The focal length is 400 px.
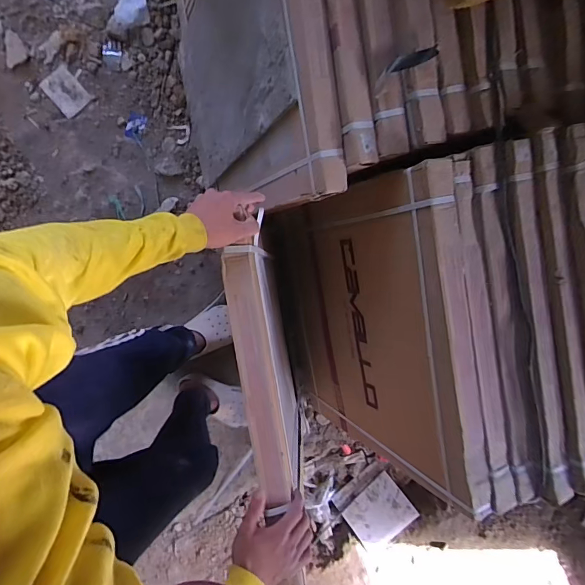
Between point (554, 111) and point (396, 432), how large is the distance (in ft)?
2.136

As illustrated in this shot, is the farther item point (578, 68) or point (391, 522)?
point (391, 522)

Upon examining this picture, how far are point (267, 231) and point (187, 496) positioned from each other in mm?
757

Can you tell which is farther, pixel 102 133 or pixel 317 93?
pixel 102 133

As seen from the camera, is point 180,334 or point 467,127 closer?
point 467,127

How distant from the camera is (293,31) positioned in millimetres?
625

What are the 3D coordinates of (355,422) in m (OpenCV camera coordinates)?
(0.160, 0.330, 1.012)

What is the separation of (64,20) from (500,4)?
1123 mm

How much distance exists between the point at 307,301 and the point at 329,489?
2.615 feet

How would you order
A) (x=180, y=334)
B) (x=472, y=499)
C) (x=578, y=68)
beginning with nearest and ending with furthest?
(x=578, y=68) → (x=472, y=499) → (x=180, y=334)

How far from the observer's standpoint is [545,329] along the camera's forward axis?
0.664m

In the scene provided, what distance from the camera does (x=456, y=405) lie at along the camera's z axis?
2.223 feet

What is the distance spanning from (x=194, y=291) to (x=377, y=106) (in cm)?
78.2

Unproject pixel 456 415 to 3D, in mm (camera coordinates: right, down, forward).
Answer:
(283, 212, 685)

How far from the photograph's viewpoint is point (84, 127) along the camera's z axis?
1151mm

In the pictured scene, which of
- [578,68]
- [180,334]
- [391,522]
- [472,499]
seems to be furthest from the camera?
[391,522]

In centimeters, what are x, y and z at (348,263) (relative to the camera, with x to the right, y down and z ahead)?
(12.1, -6.3, 85.7)

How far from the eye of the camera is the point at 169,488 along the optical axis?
0.682 metres

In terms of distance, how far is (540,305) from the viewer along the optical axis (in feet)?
2.129

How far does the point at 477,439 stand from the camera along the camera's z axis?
0.695 m

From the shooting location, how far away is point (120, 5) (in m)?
1.106

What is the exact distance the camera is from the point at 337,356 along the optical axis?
1.005m

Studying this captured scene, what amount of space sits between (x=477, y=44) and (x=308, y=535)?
800mm
